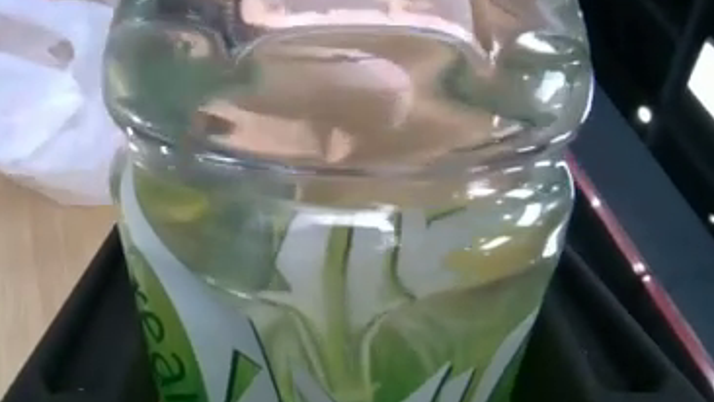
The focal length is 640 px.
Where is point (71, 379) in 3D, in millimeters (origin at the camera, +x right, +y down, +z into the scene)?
(-38, 24, 79)

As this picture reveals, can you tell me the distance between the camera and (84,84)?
303mm

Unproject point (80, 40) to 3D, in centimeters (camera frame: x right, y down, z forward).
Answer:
(-14.6, -8.5, 32.1)

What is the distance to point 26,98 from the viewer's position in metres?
0.266

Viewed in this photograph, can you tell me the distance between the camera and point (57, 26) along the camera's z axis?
12.47 inches

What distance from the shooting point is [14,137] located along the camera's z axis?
0.236 meters

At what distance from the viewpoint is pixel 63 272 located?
312mm

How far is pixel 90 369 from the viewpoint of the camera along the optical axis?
0.080 meters

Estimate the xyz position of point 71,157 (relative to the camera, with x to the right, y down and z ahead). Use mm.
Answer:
(-124, -19, 262)

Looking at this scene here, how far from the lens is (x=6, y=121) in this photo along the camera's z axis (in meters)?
0.243

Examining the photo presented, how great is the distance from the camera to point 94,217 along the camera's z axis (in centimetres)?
37.3

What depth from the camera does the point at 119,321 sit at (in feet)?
0.288
